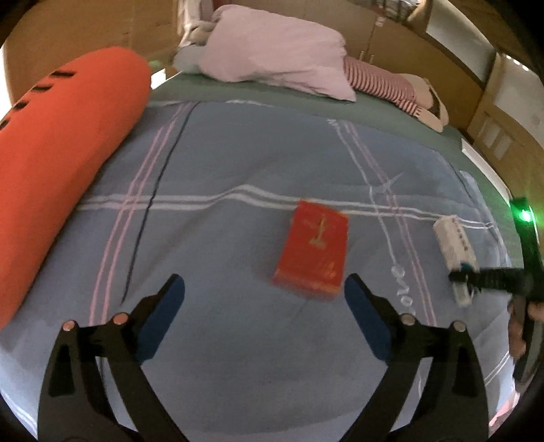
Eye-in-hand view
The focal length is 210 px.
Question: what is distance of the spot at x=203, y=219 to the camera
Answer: 203 millimeters

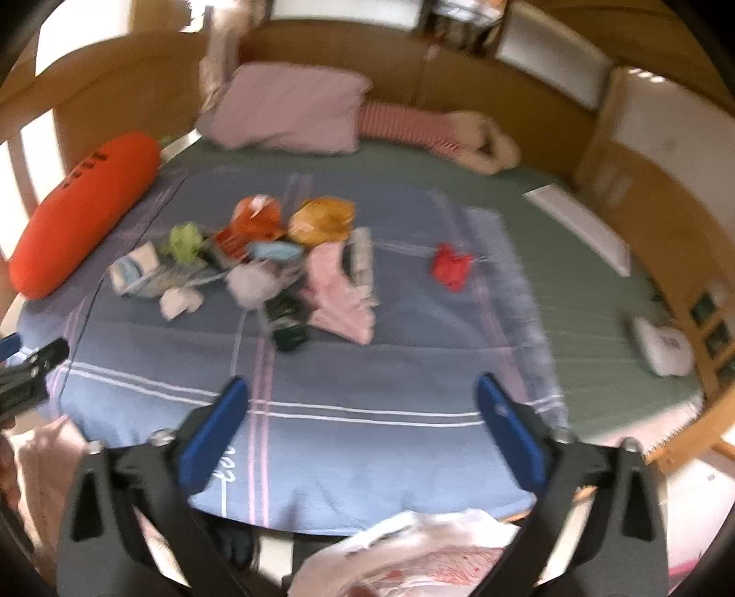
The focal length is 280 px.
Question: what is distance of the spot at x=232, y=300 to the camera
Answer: 373 millimeters

